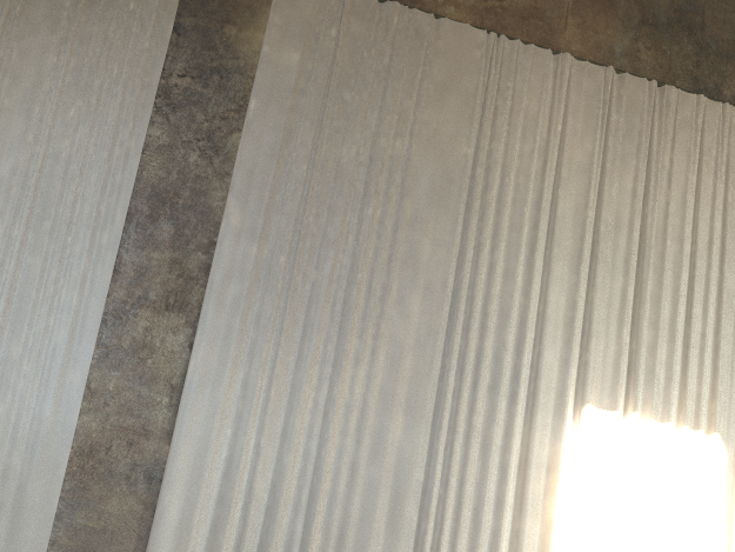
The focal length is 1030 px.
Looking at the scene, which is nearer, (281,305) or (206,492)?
(206,492)

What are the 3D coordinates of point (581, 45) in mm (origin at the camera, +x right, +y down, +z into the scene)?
(2618, -2784, 12924)

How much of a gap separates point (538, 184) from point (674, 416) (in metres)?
3.05

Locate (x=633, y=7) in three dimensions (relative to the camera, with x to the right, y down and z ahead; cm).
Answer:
(334, -333, 1331)

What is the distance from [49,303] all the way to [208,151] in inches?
93.7

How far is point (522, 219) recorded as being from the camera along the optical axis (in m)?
11.7

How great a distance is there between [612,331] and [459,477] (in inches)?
98.7

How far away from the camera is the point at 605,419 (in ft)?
36.3

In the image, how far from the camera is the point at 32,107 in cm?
1088

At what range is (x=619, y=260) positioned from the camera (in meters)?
11.8

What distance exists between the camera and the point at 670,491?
11012mm

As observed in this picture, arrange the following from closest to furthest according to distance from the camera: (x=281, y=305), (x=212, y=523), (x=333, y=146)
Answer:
(x=212, y=523) → (x=281, y=305) → (x=333, y=146)

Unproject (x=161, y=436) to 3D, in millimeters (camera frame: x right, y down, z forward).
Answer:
(-2019, 1573, 10151)

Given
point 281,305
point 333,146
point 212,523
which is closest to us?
point 212,523

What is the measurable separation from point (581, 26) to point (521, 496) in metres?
5.95

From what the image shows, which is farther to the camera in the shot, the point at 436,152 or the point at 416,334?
the point at 436,152

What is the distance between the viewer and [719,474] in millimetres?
11154

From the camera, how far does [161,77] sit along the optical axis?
11.5 m

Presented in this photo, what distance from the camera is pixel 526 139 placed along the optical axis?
1208 cm

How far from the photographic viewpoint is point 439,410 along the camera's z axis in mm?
10727

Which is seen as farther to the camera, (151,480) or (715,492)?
(715,492)

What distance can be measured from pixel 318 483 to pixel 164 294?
2.48 m

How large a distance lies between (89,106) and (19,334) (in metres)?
2.52
